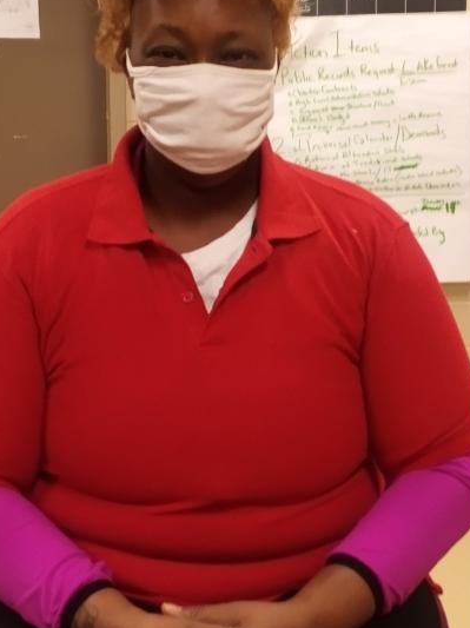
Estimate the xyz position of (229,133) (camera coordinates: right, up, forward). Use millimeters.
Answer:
(-7, 210, 1232)

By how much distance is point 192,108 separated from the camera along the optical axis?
3.98ft

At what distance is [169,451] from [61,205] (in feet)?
1.01

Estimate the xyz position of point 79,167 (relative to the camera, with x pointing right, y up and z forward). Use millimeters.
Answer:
(-529, 499, 3634)

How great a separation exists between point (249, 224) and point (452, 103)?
1.95 m

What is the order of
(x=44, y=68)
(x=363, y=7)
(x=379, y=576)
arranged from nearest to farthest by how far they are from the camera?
(x=379, y=576), (x=363, y=7), (x=44, y=68)

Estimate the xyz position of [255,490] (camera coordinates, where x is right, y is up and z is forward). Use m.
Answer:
(0.02, -0.19, 1.15)

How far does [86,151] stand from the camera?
3.61m

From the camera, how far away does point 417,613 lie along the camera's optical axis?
116 centimetres

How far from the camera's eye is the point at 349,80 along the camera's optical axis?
3036 millimetres

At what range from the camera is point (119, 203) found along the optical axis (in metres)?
1.21

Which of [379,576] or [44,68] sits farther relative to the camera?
[44,68]

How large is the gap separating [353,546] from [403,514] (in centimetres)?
7

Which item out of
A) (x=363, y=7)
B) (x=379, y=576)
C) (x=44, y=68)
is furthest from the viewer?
(x=44, y=68)

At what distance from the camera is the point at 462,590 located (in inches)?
99.1

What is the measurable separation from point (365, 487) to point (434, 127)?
200cm

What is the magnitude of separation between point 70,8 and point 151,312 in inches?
103

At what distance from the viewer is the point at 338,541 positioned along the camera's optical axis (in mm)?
1199

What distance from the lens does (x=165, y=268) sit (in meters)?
1.18

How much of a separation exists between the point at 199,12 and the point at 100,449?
50 centimetres

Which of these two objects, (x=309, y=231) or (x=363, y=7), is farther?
(x=363, y=7)

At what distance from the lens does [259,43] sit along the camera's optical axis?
1252 mm
